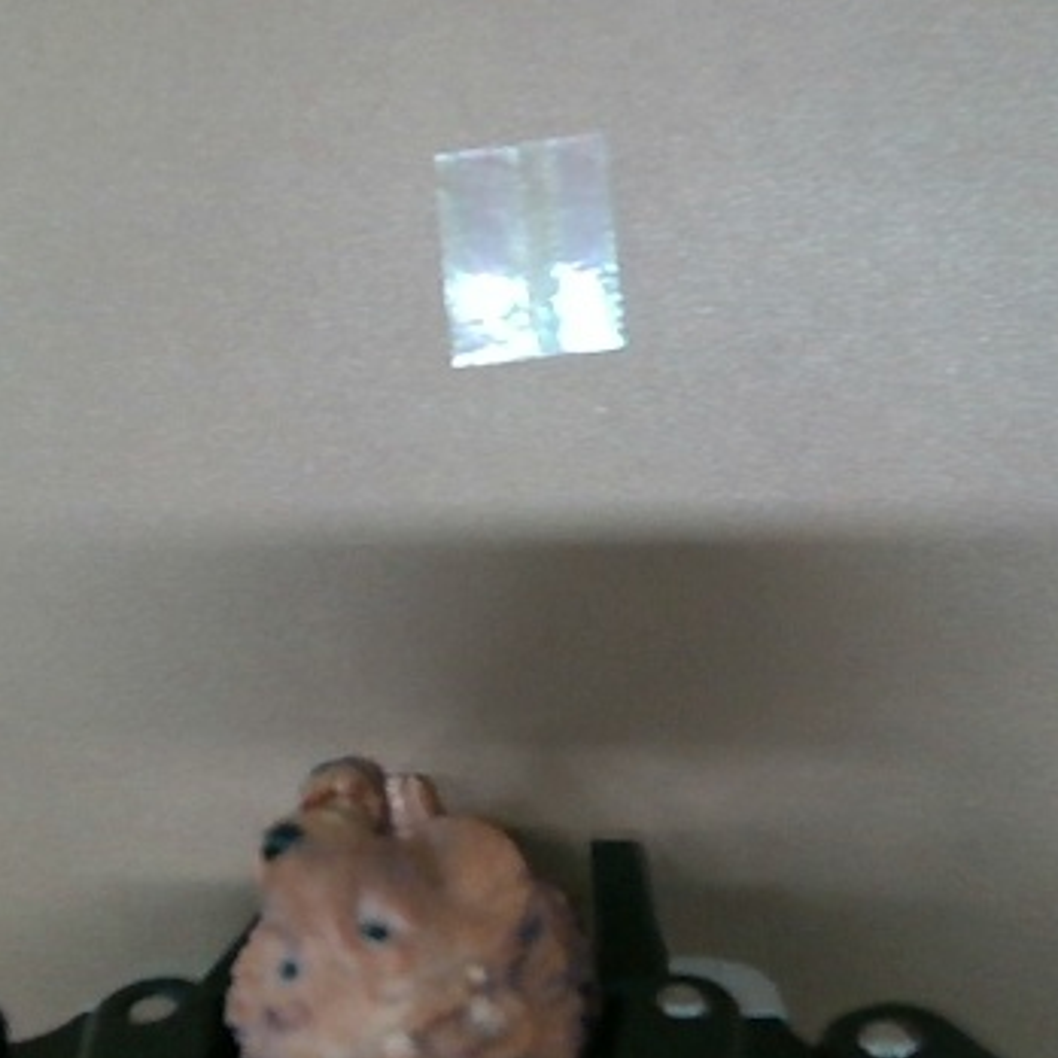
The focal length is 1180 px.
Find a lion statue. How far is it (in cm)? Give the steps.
Pixel: (405, 995)
Endpoints: (243, 946), (591, 1031)
Size in the image = sqrt((591 - 243)**2 + (1031 - 946)**2) = 358 px
Actual size ~ 3.1 cm
Distance from the camera = focal length * actual size / size in the image = 1180 * 3.1 / 358 = 10.2 cm
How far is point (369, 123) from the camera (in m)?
0.163
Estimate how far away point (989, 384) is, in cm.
15.5
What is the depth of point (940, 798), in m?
0.157
